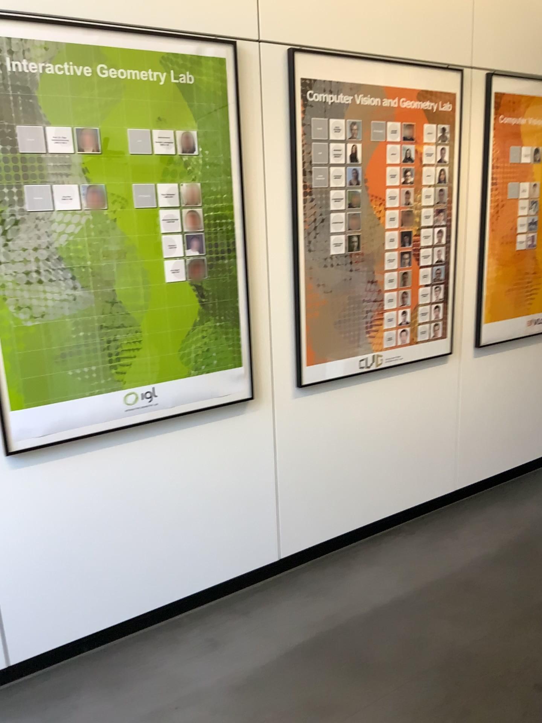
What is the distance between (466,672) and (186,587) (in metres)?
1.09

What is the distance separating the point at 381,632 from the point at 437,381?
1258mm

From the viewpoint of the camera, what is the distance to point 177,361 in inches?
86.2

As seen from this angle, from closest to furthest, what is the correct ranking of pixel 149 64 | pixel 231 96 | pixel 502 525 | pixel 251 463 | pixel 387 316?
pixel 149 64
pixel 231 96
pixel 251 463
pixel 387 316
pixel 502 525

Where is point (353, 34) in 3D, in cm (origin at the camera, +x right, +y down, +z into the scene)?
(33, -126, 237)

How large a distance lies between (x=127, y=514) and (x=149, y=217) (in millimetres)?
1077

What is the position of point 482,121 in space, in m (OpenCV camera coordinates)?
(1.01, -1.10, 2.85)

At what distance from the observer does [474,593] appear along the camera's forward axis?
2.48 meters

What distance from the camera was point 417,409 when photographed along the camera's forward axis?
2986mm

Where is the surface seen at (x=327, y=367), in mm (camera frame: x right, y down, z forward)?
(249, 59, 2598)

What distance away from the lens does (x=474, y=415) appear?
3236 mm

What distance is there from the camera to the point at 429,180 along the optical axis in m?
2.71

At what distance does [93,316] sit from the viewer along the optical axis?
1990 millimetres

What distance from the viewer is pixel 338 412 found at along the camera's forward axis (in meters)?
2.70

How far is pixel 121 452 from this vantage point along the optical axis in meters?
2.16

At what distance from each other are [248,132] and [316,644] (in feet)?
6.22

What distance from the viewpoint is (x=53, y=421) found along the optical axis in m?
1.98

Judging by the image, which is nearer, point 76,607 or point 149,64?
point 149,64

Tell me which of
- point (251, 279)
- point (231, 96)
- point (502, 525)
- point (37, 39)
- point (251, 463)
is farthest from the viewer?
point (502, 525)

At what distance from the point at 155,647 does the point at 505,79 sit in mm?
2929

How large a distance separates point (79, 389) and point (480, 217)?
2070mm

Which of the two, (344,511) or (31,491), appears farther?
(344,511)

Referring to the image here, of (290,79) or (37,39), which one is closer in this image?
(37,39)
